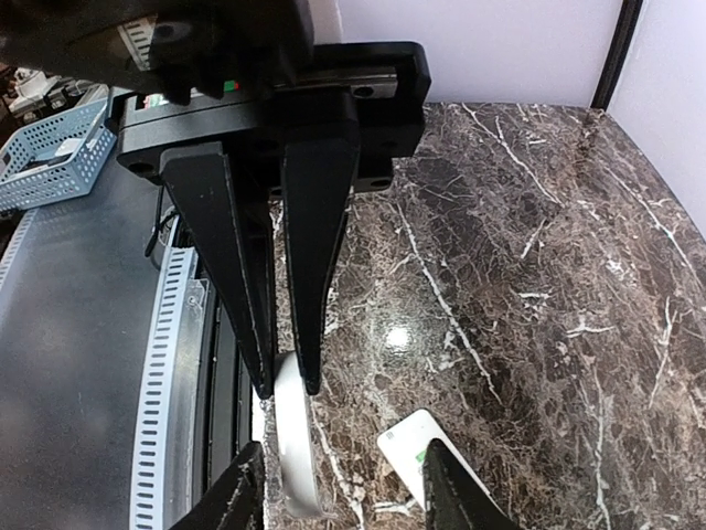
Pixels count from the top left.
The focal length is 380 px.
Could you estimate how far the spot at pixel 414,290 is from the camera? 41.2 cm
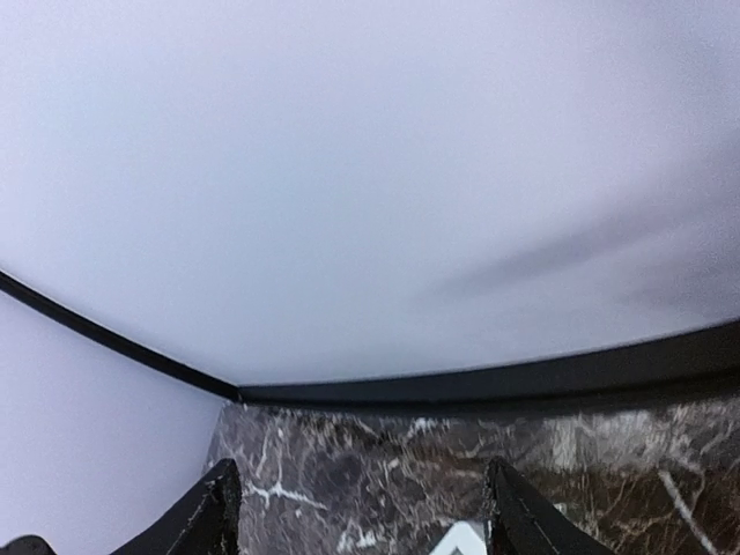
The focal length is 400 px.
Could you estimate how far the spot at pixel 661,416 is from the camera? 11.6 cm
